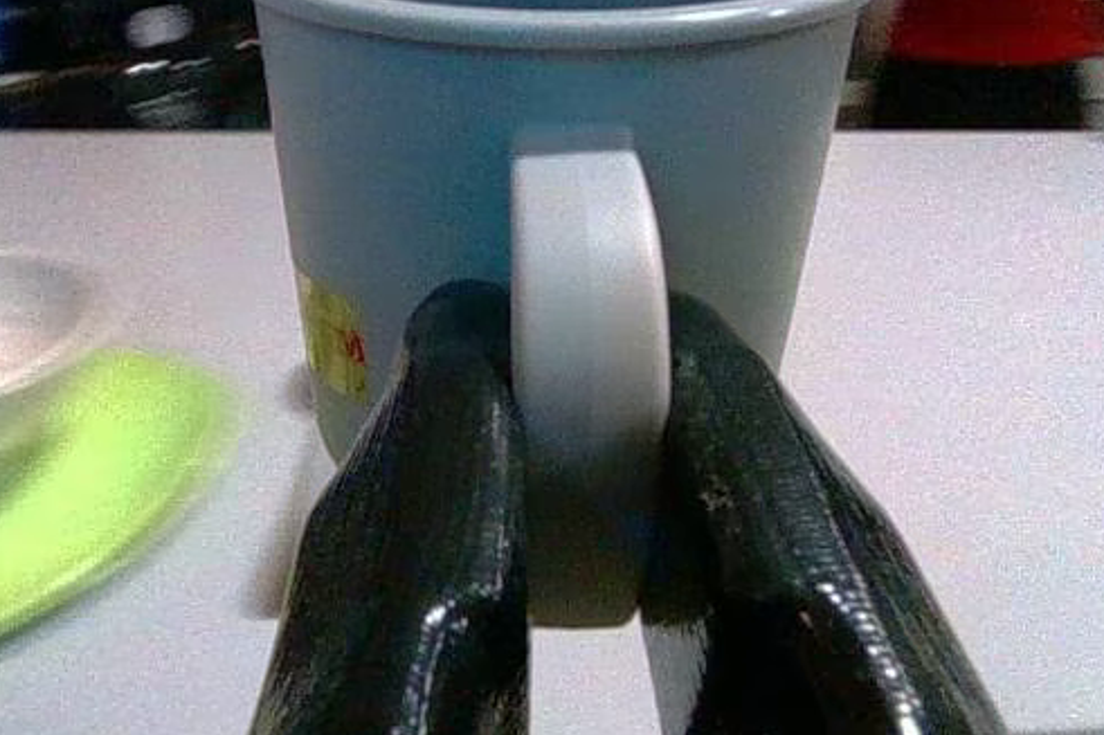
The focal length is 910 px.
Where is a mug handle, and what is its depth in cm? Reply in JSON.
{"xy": [587, 264], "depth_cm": 7.2}
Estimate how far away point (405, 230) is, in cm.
10.7
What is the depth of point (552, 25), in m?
0.09
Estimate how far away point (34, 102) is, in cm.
104.9
